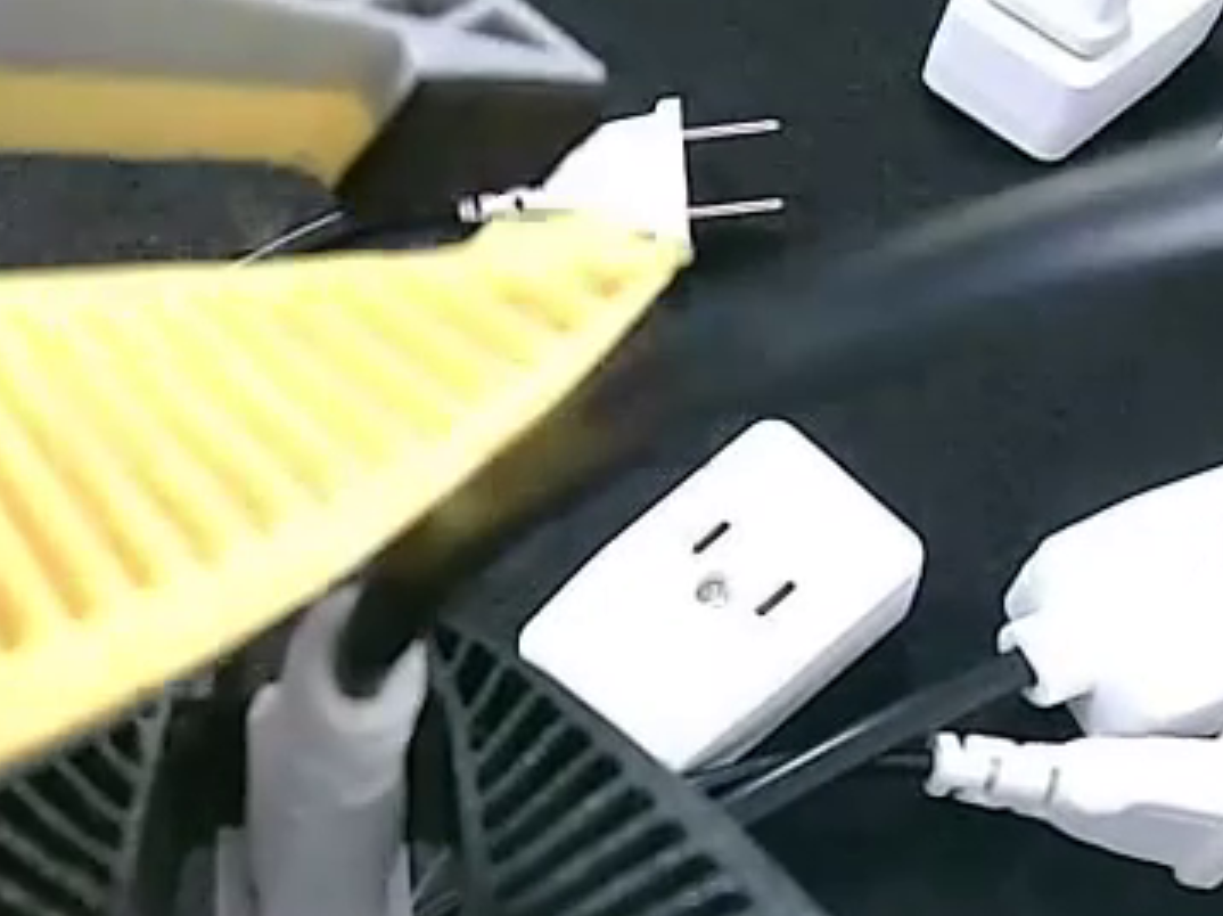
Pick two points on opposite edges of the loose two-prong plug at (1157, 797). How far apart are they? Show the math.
True size ≈ 1.6 cm
Endpoints: (1156, 735), (1160, 865)
Apparent size = sqrt((1160 - 1156)^2 + (865 - 735)^2) = 130 px
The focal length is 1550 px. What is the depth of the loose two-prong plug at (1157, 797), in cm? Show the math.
Distance from the camera = focal length * true size / apparent size = 1550 * 1.6 / 130 = 19.1 cm
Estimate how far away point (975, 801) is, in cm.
19.7
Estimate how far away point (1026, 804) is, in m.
0.194
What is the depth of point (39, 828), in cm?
9.9
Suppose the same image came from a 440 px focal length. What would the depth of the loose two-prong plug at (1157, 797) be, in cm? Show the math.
Distance from the camera = focal length * true size / apparent size = 440 * 1.6 / 130 = 5.4 cm
